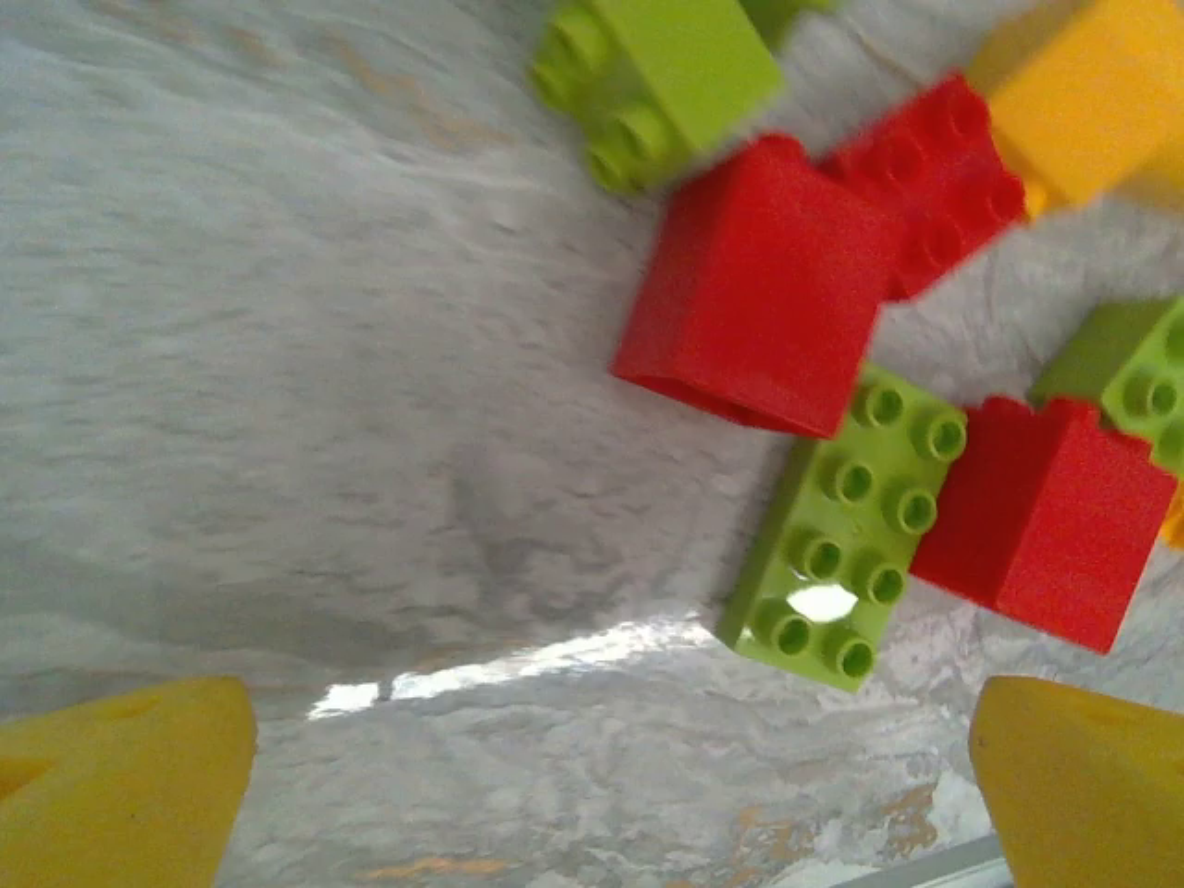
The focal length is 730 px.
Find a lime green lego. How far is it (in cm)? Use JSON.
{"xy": [820, 587], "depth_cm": 14.5}
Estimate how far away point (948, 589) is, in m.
0.144
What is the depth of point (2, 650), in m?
0.115
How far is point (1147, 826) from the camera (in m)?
0.064
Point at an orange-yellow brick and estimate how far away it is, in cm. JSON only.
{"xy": [1079, 78], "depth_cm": 13.2}
